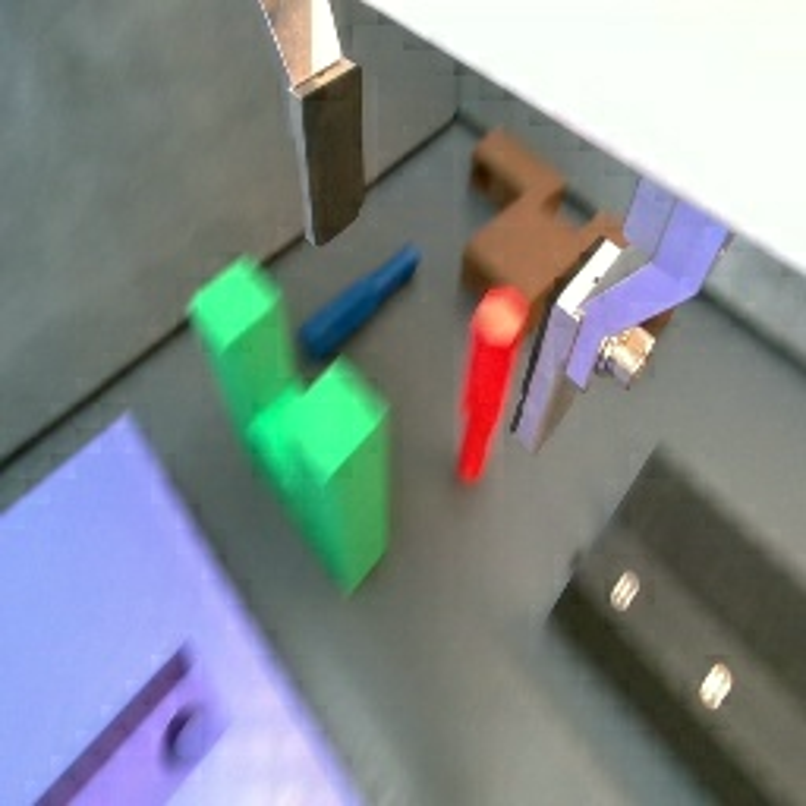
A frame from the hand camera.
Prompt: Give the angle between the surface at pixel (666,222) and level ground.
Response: 90 deg

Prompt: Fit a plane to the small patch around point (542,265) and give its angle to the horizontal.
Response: 0 deg

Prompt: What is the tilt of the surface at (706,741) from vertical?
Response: 0 deg

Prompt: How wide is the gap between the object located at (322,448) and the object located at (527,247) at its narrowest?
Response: 15 centimeters

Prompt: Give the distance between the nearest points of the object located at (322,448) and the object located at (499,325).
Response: 5 centimeters

